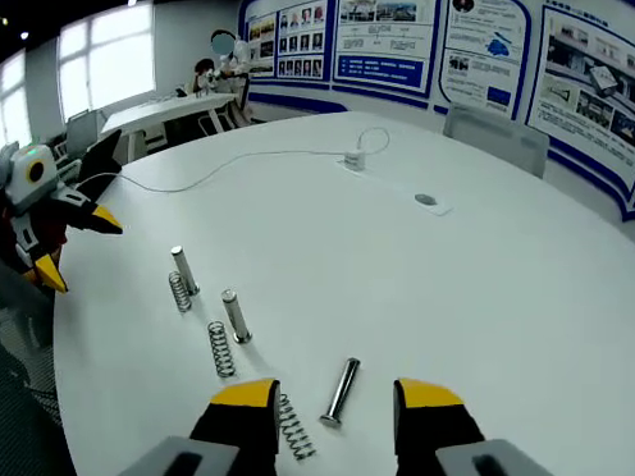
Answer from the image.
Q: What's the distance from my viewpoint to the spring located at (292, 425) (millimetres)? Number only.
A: 163
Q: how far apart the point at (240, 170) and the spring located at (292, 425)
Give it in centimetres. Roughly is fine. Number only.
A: 48
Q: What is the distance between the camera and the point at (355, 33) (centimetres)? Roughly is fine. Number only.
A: 210
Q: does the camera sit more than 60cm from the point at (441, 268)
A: No
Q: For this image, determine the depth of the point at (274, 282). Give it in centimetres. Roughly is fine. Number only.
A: 28
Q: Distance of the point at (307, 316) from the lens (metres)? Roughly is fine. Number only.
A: 0.25
